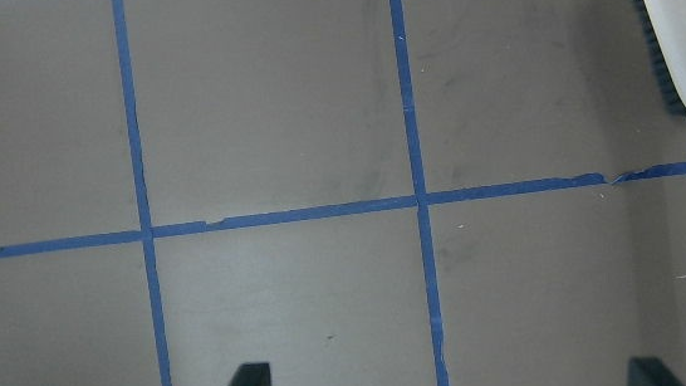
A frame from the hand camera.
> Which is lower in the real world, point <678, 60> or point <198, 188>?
point <198, 188>
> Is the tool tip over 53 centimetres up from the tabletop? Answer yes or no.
no
